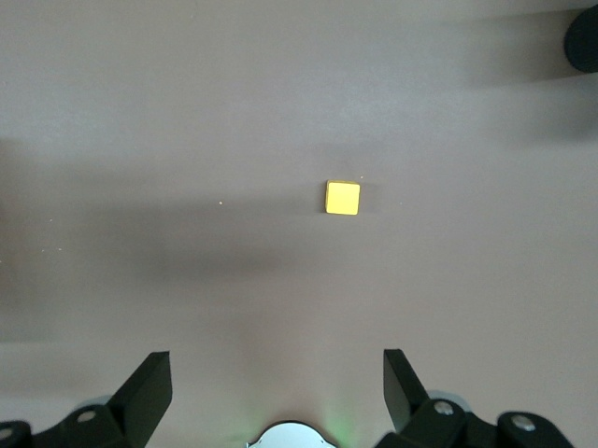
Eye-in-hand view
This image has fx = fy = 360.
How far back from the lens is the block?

~584 millimetres

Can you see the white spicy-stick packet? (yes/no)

no

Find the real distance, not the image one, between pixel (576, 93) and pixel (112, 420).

~729 millimetres

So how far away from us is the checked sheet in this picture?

I'd need a view that shows the checked sheet, and this one doesn't.

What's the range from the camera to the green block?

I can't see the green block here.

